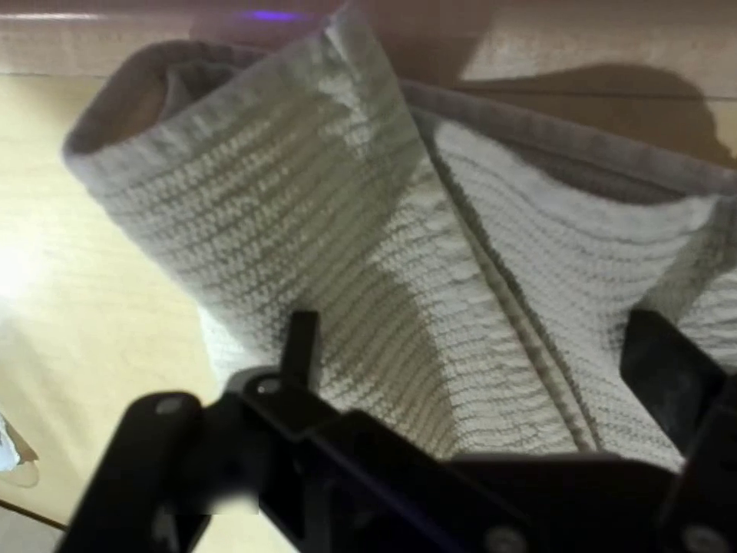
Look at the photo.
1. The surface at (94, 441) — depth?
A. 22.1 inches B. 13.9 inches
B.
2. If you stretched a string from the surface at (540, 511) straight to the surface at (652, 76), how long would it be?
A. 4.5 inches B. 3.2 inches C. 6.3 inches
A.
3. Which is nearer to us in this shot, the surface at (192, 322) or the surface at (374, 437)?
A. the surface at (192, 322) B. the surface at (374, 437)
B.
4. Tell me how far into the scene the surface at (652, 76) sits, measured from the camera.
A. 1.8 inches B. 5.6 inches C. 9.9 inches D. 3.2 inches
B.
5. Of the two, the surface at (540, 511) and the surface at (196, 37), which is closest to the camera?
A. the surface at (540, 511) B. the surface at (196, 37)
A.
